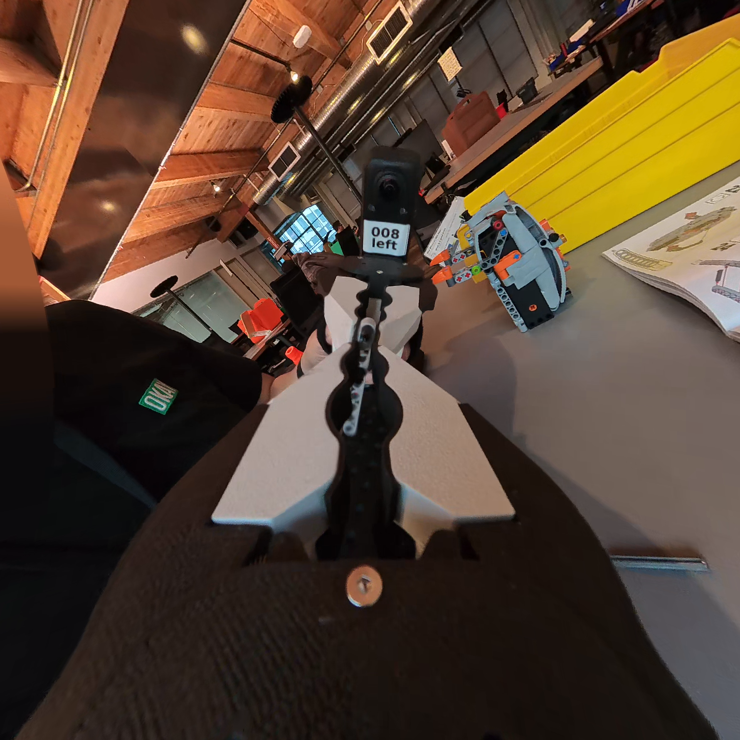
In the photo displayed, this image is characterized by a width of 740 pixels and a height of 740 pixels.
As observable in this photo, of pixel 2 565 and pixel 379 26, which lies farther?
pixel 379 26

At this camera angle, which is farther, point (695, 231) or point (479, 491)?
point (695, 231)

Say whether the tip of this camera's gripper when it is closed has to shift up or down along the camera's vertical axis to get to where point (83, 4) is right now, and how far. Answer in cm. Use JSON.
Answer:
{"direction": "up", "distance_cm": 253.4}

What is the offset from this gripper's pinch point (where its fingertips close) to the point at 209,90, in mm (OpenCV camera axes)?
(-2053, -3566, 3821)

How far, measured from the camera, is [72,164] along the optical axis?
9.456 feet

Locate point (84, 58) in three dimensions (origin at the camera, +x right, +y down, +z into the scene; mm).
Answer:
(-2184, -2387, 2375)

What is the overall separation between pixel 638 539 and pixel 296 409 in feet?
0.541

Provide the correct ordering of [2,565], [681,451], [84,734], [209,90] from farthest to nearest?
[209,90], [2,565], [681,451], [84,734]

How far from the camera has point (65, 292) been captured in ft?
13.054

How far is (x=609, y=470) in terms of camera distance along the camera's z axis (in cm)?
17.0

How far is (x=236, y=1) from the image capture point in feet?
6.974

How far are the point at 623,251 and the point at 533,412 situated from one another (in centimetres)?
20.3

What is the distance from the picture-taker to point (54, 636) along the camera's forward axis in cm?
20.9

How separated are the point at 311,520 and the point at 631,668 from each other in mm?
57

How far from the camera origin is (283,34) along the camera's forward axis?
412.3 centimetres

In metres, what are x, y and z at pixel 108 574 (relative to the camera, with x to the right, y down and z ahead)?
(-0.203, 0.159, 0.241)

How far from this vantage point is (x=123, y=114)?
8.865 feet

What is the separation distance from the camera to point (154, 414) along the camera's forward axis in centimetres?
32.2

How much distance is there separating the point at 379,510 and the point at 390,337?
0.459 feet

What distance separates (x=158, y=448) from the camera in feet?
1.006

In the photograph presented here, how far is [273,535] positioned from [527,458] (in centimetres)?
6.1

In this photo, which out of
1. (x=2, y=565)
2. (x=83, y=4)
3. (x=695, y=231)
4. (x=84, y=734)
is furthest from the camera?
(x=83, y=4)

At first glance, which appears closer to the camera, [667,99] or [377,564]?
[377,564]

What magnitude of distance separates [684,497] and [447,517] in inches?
5.94

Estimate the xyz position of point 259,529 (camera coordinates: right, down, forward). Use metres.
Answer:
(-0.022, 0.032, 0.063)

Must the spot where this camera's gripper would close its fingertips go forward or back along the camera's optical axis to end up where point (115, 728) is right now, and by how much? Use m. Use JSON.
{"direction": "back", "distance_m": 0.116}

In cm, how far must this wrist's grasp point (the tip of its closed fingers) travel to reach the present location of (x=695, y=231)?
30.4
